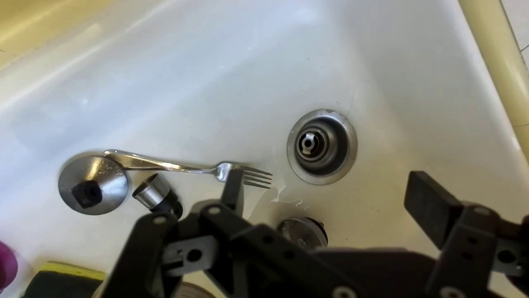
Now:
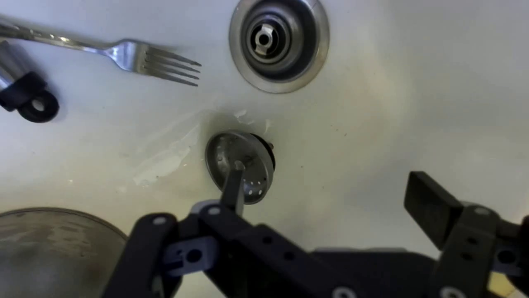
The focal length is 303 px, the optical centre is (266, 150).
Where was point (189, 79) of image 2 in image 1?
[264, 184]
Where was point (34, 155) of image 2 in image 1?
hidden
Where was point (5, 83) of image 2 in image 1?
[158, 200]
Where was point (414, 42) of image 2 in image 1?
[421, 141]
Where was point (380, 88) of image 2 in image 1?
[402, 173]
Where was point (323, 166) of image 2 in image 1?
[365, 237]
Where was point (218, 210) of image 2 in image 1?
on the gripper
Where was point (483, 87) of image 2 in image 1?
[478, 173]
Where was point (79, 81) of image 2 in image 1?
[194, 191]
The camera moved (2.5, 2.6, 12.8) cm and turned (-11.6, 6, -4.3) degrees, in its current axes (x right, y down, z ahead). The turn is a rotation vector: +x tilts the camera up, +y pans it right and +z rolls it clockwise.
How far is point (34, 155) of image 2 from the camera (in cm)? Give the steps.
In image 1: hidden, so can't triangulate
Depth by eye ≈ 27.3 cm
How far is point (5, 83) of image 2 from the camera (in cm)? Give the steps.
In image 1: (158, 200)
Lens distortion: small
Corrected for the turn = (158, 200) rotated by (11.6, -6, 4.3) degrees = (121, 129)
Parallax in x = 121 − 5 = 116 px
Pixels from centre = 121 − 266 = -145 px
Depth = (focal length × move right − pixels from centre × move ahead) ÷ parallax = (303 × 2.5 − (-145) × 12.8) ÷ 116 = (757.5 − (-1856)) ÷ 116 = 2613.5 ÷ 116 = 22.5 cm
